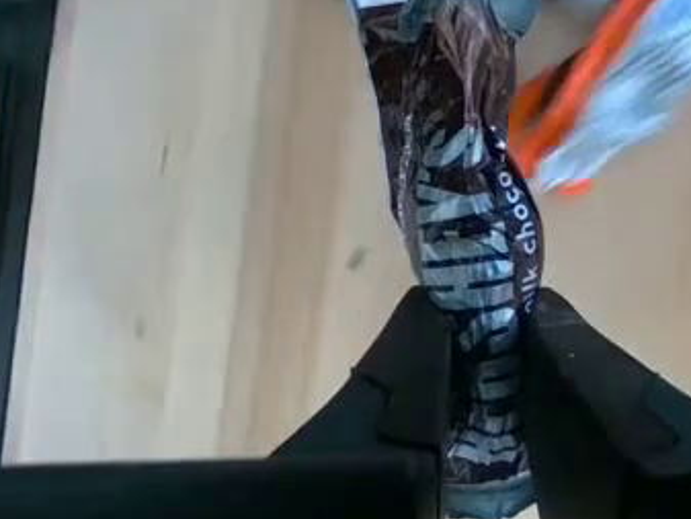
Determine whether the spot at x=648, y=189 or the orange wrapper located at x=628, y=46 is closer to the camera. the orange wrapper located at x=628, y=46
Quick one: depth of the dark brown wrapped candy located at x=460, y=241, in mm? ~89 millimetres
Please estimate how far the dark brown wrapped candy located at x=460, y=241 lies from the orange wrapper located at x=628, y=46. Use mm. ~73 millimetres
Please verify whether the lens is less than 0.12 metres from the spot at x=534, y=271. yes
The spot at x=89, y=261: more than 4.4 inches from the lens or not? yes
